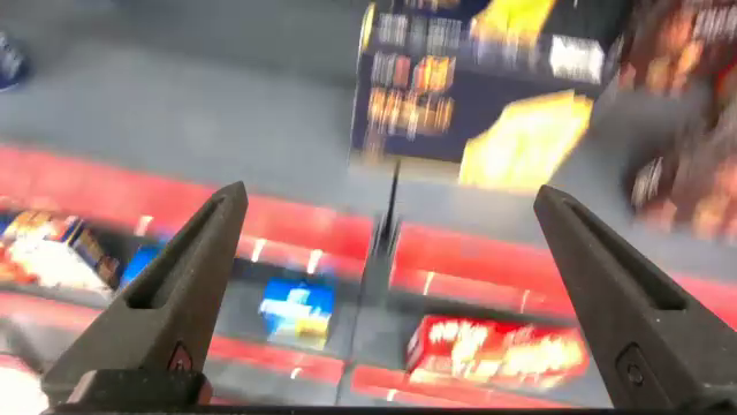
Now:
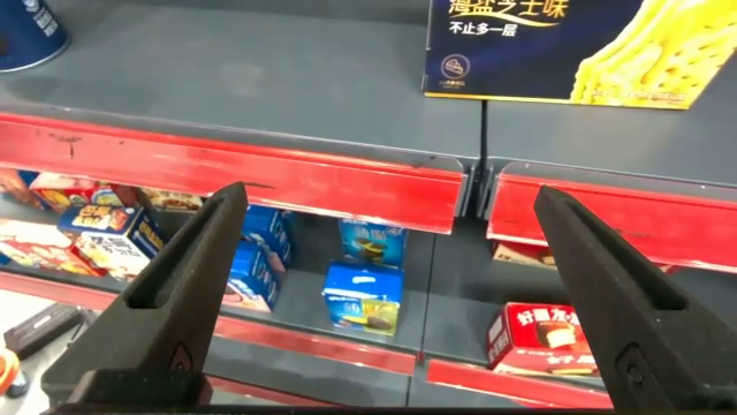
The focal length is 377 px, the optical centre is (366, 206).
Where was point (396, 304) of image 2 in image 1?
[328, 316]
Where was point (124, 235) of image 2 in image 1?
[65, 243]
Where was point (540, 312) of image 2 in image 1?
[451, 324]
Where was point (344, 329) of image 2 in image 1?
[280, 339]
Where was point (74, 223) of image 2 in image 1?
[9, 228]
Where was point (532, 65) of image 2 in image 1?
[431, 143]
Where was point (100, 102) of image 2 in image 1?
[68, 137]
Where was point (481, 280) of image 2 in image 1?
[406, 295]
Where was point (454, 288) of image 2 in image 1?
[383, 300]
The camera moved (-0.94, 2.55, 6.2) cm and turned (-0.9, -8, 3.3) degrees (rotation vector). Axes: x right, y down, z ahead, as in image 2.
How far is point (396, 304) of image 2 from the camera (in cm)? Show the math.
Match in image 1: (328, 316)
Lens distortion: small
Corrected for the turn = (328, 316) rotated by (0.9, 8, -3.3) degrees = (387, 310)
Disparity in x = 387 - 396 = -9 px, too small to triangulate
Depth by eye ~ 46.4 cm
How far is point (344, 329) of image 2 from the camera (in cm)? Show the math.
Match in image 1: (280, 339)
Lens distortion: small
Corrected for the turn = (280, 339) rotated by (0.9, 8, -3.3) degrees = (342, 333)
Disparity in y = 333 - 329 = 4 px, too small to triangulate
Depth by eye ~ 57.0 cm
